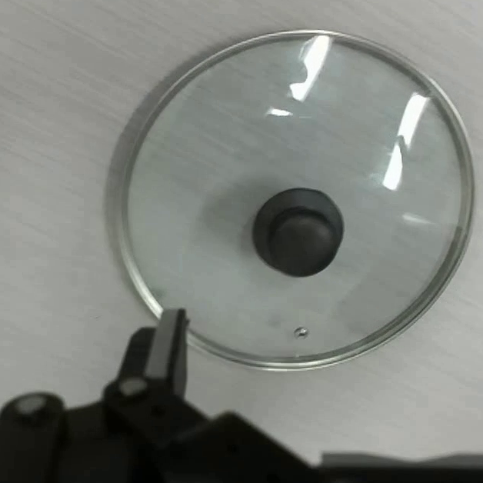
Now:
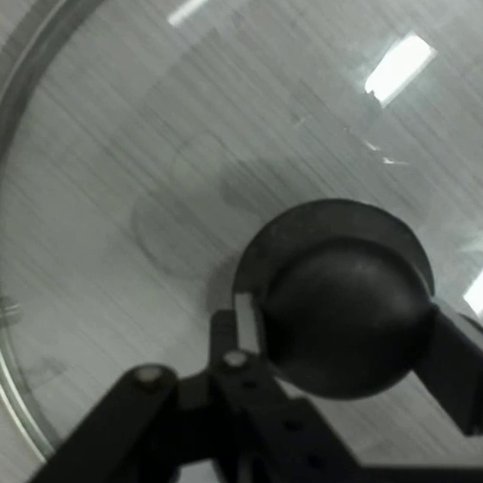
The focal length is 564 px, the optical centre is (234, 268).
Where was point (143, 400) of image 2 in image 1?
on the gripper
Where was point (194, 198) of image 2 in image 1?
[206, 207]
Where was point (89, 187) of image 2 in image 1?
[154, 217]
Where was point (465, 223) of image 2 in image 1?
[338, 181]
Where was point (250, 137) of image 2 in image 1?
[223, 172]
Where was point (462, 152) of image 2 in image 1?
[325, 150]
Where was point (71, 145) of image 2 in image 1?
[140, 201]
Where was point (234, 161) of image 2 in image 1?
[219, 186]
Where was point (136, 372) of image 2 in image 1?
on the gripper
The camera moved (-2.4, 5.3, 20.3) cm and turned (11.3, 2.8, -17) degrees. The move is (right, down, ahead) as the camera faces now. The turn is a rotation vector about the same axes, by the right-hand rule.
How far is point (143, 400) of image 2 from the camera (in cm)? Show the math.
In image 1: it moves with the camera, so can't triangulate
Depth ≈ 11.0 cm
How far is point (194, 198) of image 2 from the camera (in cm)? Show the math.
In image 1: (206, 207)
Lens distortion: small
Without the rotation = (206, 207) rotated by (-11.3, -2.8, 17) degrees = (181, 307)
Parallax in y = 307 - 198 = 109 px
Pixels from centre = 307 - 268 = 39 px
Depth = (focal length × move down - pixels from centre × move ahead) / parallax = (564 × 5.3 - 39 × 20.3) / 109 = (2989.2 - 791.7) / 109 = 2197.5 / 109 = 20.2 cm
